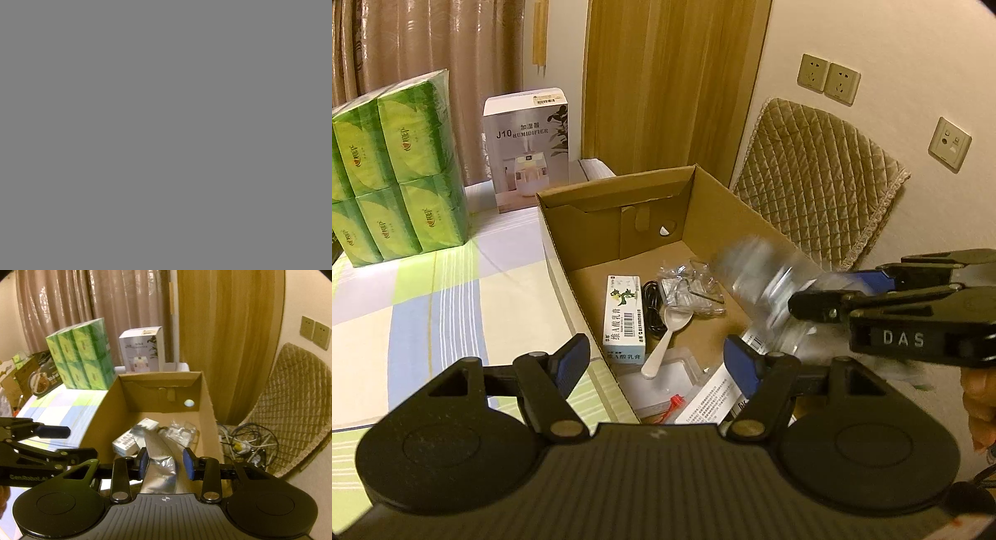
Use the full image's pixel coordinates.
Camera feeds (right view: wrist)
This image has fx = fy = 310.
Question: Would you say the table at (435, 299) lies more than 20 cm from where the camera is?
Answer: Yep.

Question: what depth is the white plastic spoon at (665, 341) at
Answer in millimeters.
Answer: 327

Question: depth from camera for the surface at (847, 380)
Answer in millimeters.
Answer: 75

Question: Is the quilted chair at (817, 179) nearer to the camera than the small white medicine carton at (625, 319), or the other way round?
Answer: small white medicine carton

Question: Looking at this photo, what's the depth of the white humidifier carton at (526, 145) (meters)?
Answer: 0.425

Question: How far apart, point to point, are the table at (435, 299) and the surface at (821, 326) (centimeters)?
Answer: 43.4

